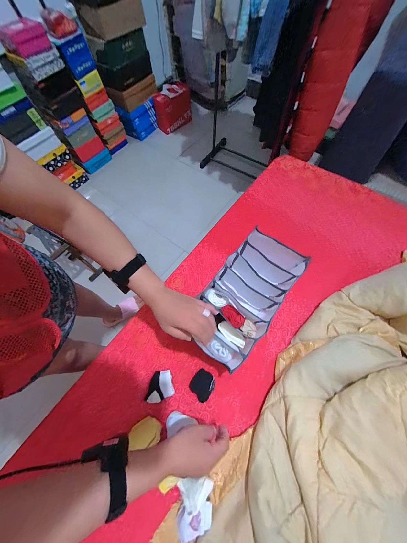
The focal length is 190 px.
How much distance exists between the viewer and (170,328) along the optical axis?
1.168ft

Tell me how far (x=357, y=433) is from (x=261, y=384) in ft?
0.68

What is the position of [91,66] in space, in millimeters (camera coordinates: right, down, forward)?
(-659, -1207, 1088)

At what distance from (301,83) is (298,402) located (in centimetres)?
106.4

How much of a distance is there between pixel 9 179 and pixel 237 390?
0.61m

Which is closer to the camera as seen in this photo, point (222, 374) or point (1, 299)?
point (1, 299)

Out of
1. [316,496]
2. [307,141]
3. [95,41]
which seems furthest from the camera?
[95,41]

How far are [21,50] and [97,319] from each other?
4.795 ft

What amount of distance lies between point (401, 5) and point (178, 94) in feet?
4.39

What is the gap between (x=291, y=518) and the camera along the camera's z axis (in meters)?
0.37

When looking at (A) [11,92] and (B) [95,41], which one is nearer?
(A) [11,92]

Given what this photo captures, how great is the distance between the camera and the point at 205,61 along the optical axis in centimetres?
131.1

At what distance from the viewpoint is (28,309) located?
0.42m

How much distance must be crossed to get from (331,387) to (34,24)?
1.97 metres

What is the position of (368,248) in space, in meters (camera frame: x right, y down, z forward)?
(0.579, -0.083, 0.651)

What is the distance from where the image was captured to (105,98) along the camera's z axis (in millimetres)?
1266

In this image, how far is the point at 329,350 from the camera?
0.47 metres

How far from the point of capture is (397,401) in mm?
379

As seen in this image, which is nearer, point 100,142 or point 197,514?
point 197,514

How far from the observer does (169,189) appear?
5.720ft

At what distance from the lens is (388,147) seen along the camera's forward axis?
85.4 centimetres

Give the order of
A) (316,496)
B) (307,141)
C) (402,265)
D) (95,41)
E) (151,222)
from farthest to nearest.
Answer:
(151,222) → (95,41) → (307,141) → (402,265) → (316,496)

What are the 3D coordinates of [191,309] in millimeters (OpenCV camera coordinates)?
(-24, 75, 367)
